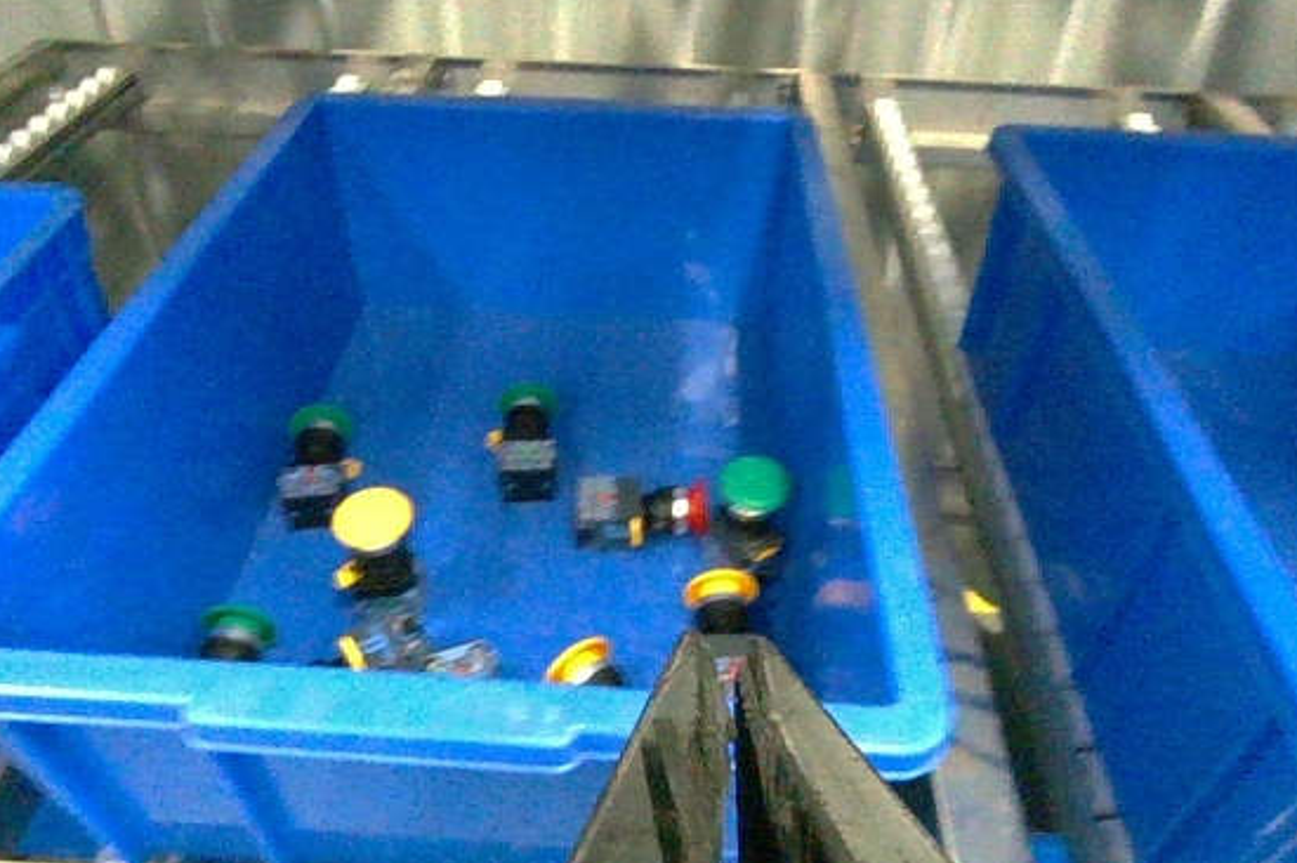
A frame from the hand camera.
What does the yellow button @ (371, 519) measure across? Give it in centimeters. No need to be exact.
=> ~5 centimeters.
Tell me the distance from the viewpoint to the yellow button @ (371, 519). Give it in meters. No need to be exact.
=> ~0.52 meters.
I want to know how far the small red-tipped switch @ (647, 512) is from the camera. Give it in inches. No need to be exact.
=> ~22 inches.
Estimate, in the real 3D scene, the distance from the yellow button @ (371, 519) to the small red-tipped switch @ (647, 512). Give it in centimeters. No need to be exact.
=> ~16 centimeters.
